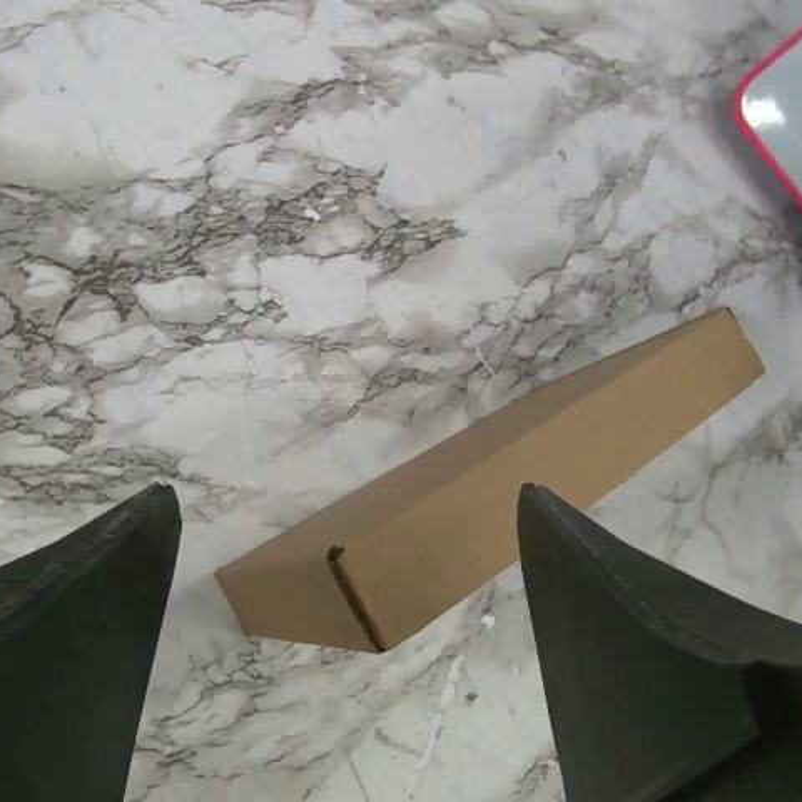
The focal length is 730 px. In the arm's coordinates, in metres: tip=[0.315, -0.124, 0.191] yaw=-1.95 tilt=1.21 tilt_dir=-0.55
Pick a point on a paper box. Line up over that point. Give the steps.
Paper box: at (502, 483)
Where the gripper would land: (179, 568)
Error right in the image ≈ 0.071 m
Error up in the image ≈ 0.019 m
Image right, in the arm's axes = (cos(yaw), sin(yaw)) = (cos(-1.95), sin(-1.95)) = (-0.370, -0.929)
Image up, in the arm's axes = (-sin(yaw), cos(yaw)) = (0.929, -0.370)
Move = error right × image right + error up × image up = 0.071 × (-0.370, -0.929) + 0.019 × (0.929, -0.370) = (-0.009, -0.073) m
Target = tip + move = (0.315, -0.124) + (-0.009, -0.073) = (0.306, -0.197) m
Length of the move = √((-0.009)² + (-0.073)²) = 0.074 m
Lined up already (within 0.02 m)? 0.074 ≥ 0.02, so no
